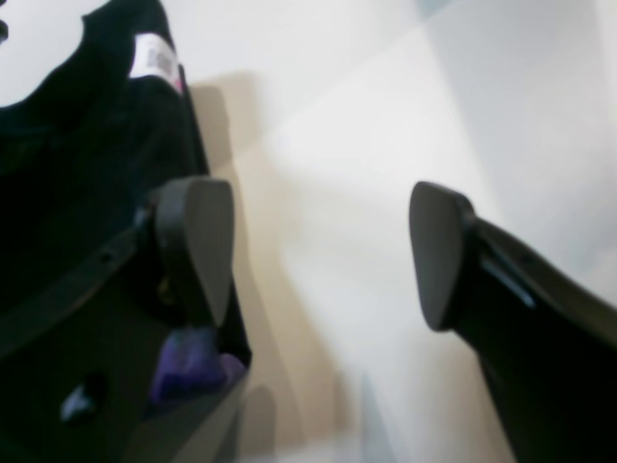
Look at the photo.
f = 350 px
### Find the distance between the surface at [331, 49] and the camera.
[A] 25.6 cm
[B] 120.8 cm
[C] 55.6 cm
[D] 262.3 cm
[A]

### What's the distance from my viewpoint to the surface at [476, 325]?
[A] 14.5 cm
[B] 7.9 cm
[B]

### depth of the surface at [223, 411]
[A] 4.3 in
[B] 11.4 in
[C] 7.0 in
[C]

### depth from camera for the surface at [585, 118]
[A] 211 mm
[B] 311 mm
[A]

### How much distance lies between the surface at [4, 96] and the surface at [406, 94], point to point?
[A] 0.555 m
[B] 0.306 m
[B]

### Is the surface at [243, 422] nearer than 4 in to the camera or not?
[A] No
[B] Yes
[A]

